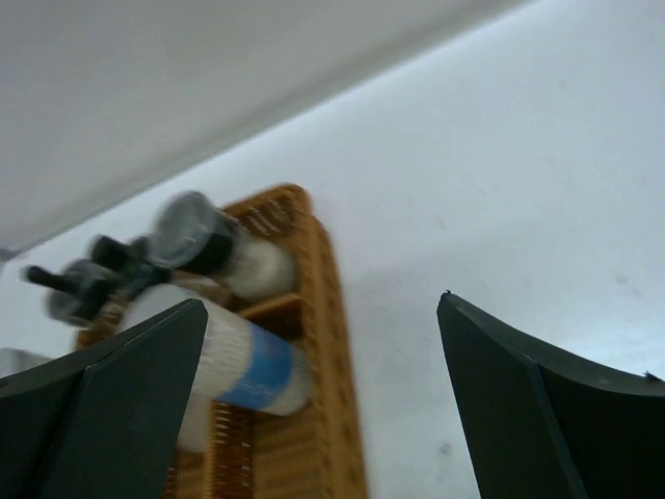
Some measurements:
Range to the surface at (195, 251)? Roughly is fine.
Approximately 0.29 m
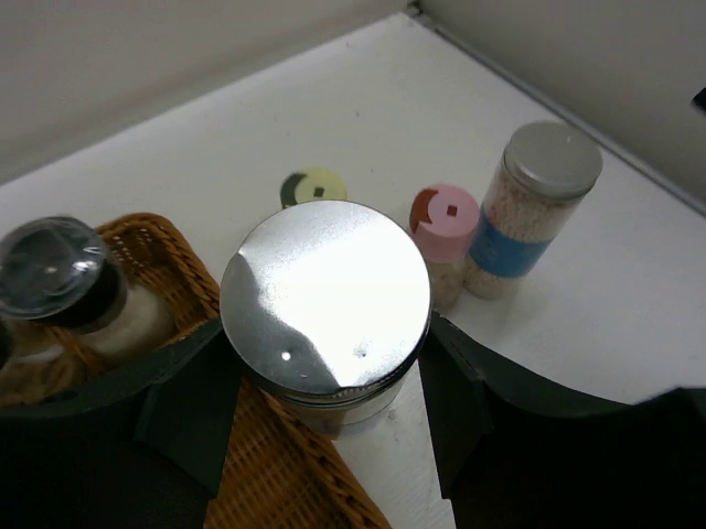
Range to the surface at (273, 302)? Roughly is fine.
Approximately 0.11 m
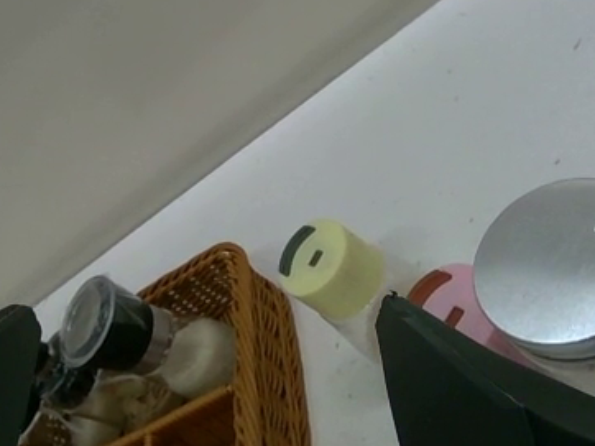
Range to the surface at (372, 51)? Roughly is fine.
Approximately 0.59 m
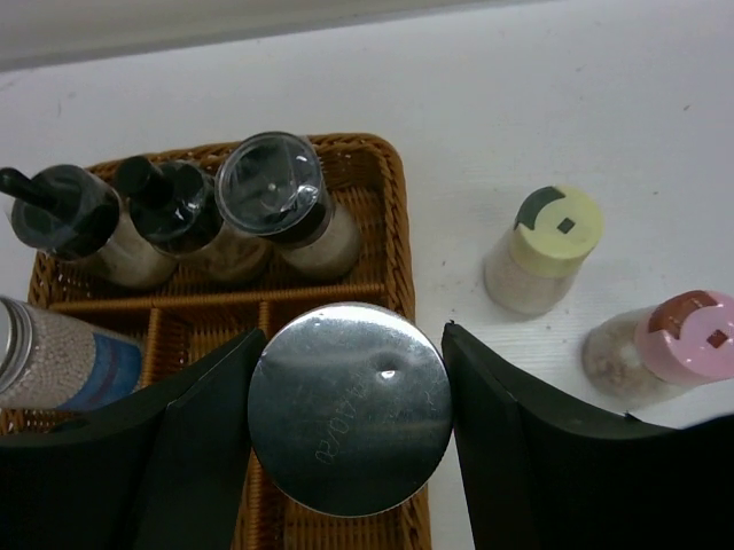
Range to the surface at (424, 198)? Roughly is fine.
Approximately 0.39 m
